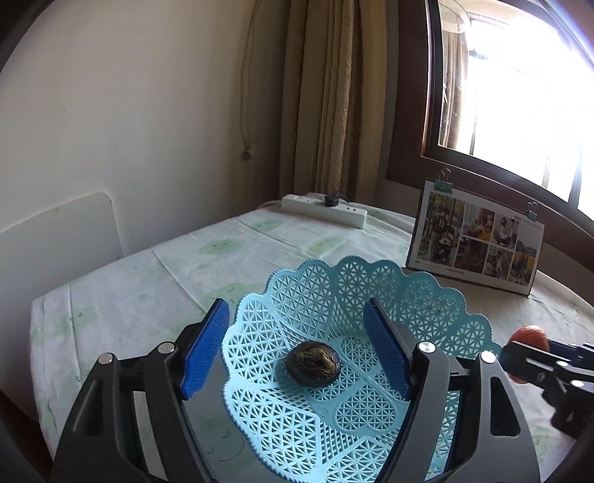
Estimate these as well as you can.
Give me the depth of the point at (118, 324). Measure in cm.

It's 17 centimeters away.

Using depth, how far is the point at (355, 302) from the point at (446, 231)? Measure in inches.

~8 inches

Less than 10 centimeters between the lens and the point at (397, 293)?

no

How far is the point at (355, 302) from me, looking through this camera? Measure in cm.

22 centimeters from the camera.

